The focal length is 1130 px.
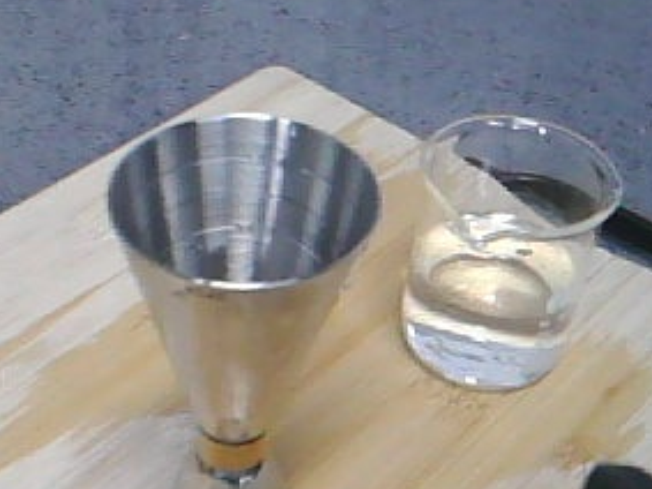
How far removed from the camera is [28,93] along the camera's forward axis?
44.4 centimetres

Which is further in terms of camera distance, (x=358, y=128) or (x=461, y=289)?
(x=358, y=128)

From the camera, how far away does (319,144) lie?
0.692ft

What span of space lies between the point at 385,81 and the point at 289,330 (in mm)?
290

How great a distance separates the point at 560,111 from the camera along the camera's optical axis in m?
0.461

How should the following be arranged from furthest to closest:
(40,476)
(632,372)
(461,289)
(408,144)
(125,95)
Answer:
1. (125,95)
2. (408,144)
3. (632,372)
4. (461,289)
5. (40,476)

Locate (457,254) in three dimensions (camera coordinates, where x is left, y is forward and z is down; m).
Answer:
(-0.035, 0.310, 0.003)

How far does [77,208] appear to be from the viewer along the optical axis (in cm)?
36.7

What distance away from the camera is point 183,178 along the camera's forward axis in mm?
213

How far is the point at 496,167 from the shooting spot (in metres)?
0.315

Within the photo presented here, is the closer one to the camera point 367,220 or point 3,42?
point 367,220

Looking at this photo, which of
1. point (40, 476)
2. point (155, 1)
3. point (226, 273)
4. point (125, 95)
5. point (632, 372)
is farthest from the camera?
point (155, 1)

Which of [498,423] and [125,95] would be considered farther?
[125,95]

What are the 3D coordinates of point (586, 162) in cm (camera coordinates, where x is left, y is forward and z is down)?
(-6.8, 30.7, -2.2)

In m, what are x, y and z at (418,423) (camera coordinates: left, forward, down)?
(-0.024, 0.313, 0.048)

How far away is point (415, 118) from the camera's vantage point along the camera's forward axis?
45.1 cm

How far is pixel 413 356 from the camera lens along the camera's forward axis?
1.086ft

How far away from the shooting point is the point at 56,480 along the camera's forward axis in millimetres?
288

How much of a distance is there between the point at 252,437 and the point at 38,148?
0.226 m

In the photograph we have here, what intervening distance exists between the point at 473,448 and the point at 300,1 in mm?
268

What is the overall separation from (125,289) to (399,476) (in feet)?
0.333

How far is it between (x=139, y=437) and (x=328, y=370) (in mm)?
58

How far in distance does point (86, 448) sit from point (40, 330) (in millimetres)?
45
